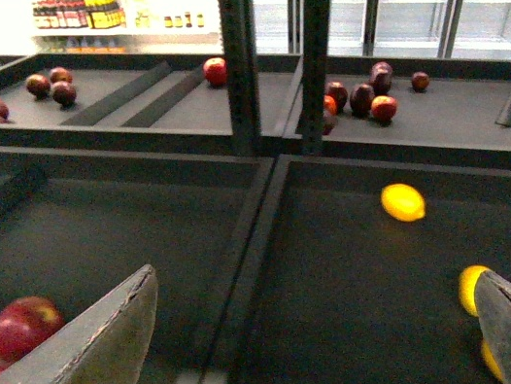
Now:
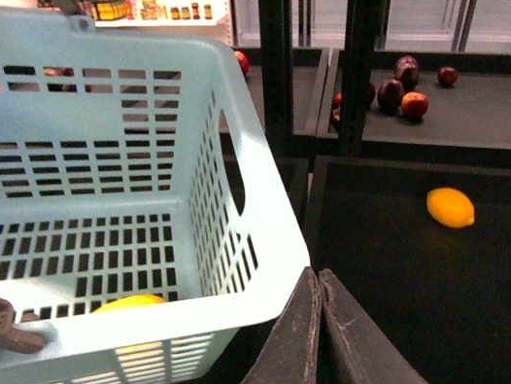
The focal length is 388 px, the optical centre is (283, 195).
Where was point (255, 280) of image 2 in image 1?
moved
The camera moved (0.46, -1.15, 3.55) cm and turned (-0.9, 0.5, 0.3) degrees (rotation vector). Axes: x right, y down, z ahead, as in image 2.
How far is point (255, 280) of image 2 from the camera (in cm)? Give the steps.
Same point in image 1: it moved, so can't triangulate
Depth ≈ 18.7 cm
